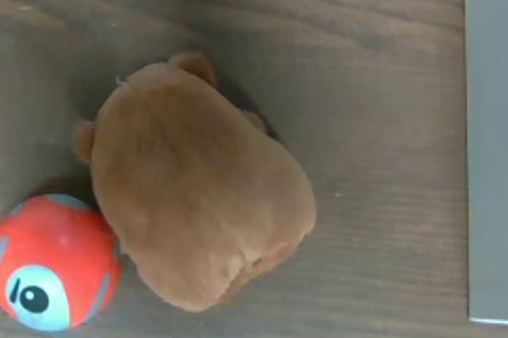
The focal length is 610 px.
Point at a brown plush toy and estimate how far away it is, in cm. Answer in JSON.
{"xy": [202, 191], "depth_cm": 22.6}
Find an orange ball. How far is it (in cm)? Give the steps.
Location: (53, 256)
Edges: (6, 217), (100, 311)
Size in pixels = sqrt((100 - 6)^2 + (311 - 217)^2) = 133 px
Physical size ≈ 5.6 cm
Depth = focal length * physical size / size in pixels = 610 * 5.6 / 133 = 25.7 cm
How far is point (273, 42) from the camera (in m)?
0.333
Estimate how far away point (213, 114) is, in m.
0.238
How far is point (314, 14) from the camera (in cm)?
33.8
